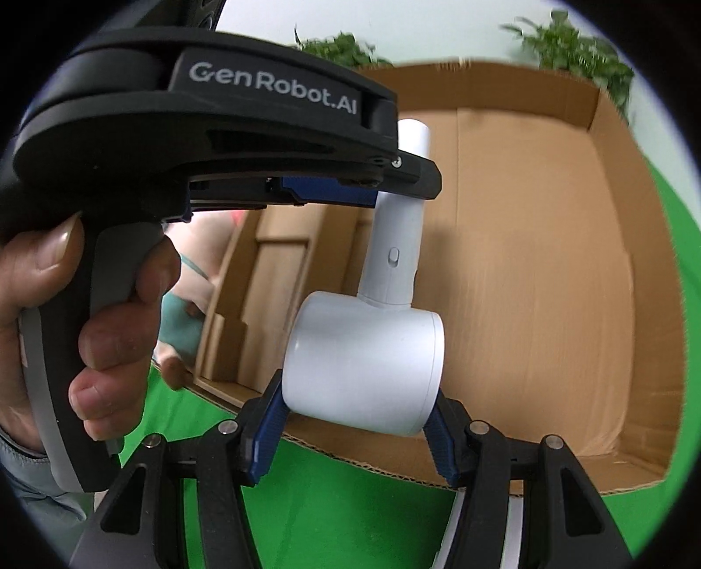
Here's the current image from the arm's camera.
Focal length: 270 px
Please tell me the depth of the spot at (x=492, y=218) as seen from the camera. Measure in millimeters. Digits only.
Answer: 216
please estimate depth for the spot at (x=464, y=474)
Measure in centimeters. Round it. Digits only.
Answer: 6
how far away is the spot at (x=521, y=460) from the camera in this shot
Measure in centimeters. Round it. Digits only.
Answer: 6
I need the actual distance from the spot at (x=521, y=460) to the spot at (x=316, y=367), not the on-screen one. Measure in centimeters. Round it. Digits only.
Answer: 8
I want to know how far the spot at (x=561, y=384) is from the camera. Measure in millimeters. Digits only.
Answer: 152
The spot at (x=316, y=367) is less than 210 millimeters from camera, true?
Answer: Yes
